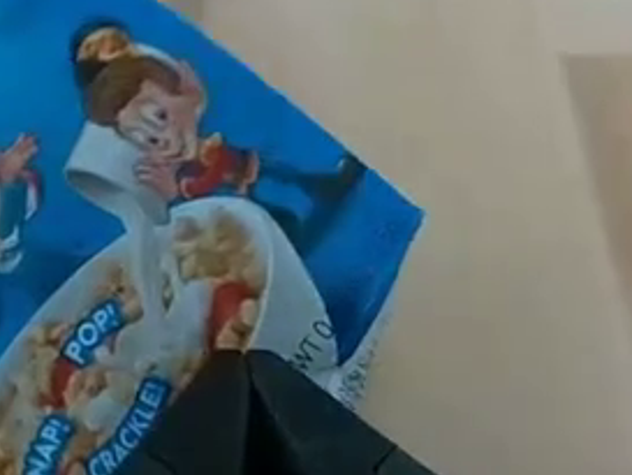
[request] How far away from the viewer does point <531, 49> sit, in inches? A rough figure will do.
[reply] 7
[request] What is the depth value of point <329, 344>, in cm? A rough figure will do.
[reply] 10
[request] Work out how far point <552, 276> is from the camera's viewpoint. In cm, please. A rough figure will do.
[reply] 15
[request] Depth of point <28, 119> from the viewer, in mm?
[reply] 83
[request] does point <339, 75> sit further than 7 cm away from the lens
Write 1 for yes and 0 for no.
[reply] 1
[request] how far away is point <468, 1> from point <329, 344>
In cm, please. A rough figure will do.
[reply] 11
